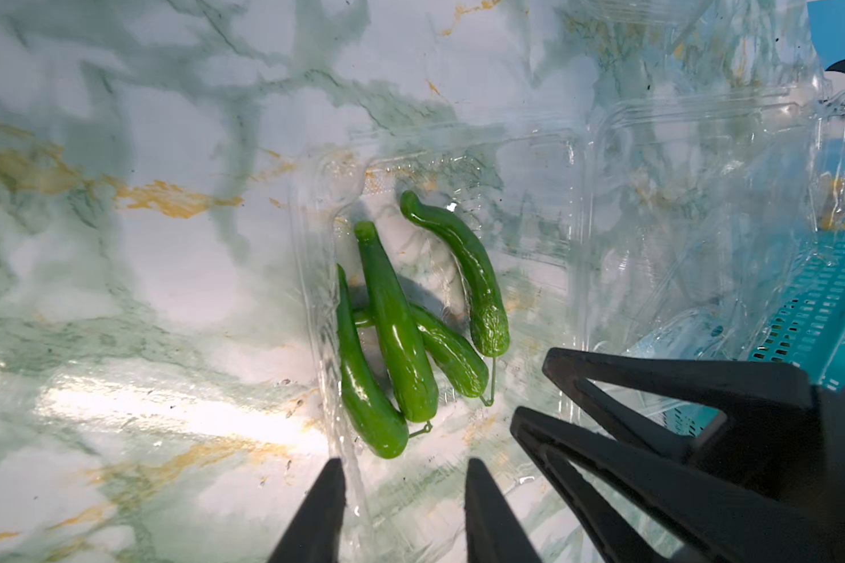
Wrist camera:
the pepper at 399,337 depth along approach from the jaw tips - 8.0 cm
